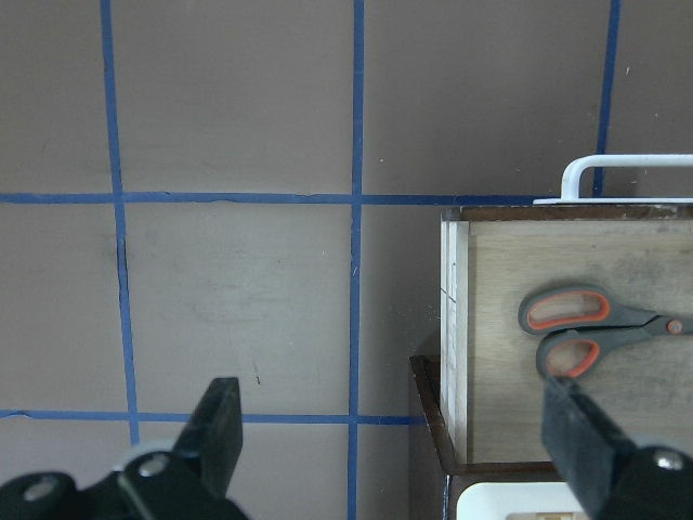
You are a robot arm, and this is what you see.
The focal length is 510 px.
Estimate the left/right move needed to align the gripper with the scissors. 6.3 in right
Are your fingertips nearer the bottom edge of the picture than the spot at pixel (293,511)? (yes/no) no
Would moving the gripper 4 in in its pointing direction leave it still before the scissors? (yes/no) yes
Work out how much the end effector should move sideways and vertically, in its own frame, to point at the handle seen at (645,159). 7.3 in right, then 2.6 in up
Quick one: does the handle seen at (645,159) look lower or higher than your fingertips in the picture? higher
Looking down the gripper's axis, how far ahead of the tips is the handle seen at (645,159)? 8.3 in
